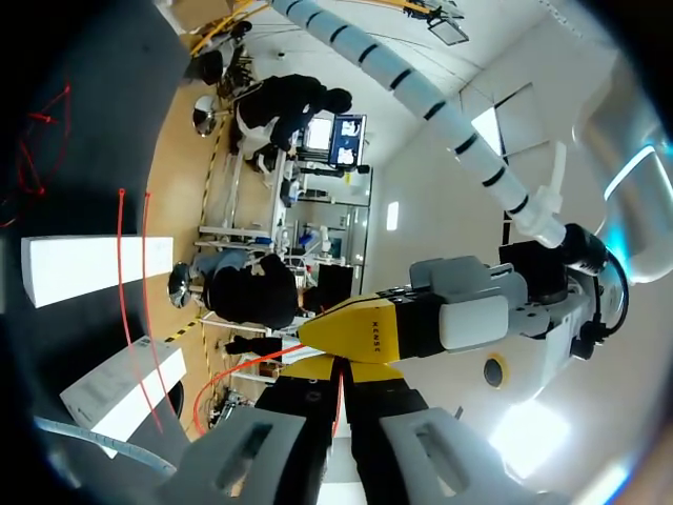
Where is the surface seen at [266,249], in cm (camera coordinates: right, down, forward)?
(-61.9, -6.2, 174.0)

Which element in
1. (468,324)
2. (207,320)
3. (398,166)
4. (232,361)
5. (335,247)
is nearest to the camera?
(468,324)

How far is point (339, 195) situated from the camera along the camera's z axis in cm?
565.3

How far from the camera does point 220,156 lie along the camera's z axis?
183.1 centimetres

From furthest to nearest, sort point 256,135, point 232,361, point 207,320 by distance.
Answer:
point 232,361, point 207,320, point 256,135

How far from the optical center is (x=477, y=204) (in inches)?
75.96

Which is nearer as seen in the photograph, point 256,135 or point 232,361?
point 256,135

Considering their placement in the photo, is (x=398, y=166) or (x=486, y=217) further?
(x=398, y=166)

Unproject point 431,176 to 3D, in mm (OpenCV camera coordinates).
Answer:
(1347, -1224, 2997)

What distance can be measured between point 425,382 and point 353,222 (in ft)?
14.069

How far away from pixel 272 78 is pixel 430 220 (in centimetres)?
268.3

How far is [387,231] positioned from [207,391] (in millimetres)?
4556

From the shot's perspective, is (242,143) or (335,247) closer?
(242,143)

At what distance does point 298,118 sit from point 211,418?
9.762ft

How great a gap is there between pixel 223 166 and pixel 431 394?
364.0 centimetres

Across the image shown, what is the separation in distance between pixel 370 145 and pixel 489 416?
5.038 meters

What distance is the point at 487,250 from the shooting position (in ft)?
5.785

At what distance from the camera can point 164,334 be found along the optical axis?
1.177 metres

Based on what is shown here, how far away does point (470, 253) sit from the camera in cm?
202.5

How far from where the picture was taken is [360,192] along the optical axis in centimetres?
569.2

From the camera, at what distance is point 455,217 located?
7.680 ft

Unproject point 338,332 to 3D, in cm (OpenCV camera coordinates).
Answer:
(-0.2, 3.4, 9.6)

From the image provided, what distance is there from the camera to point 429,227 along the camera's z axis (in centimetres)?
301.0
